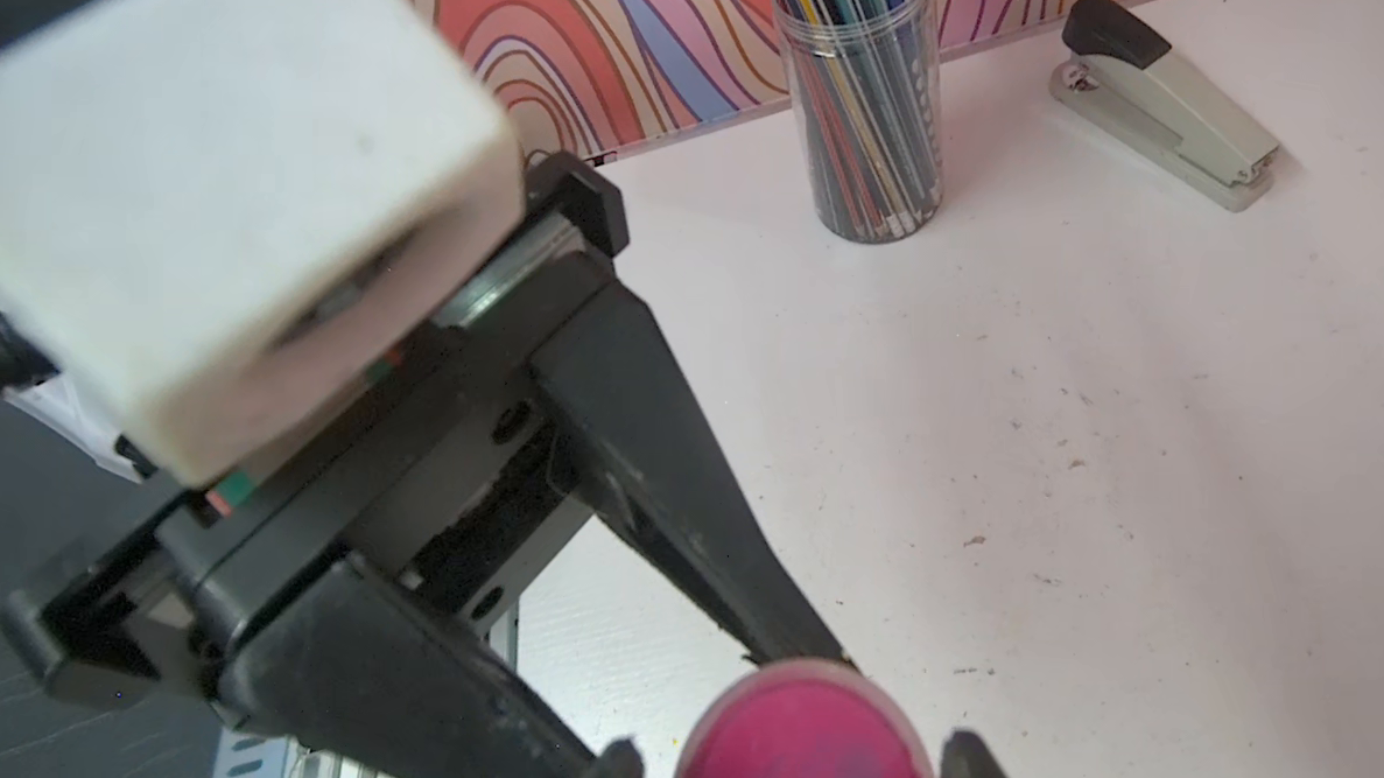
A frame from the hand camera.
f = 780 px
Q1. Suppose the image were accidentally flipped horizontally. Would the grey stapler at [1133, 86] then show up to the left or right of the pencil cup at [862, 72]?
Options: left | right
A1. left

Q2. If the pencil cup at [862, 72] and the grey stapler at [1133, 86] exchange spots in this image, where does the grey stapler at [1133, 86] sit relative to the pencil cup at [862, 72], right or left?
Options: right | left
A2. left

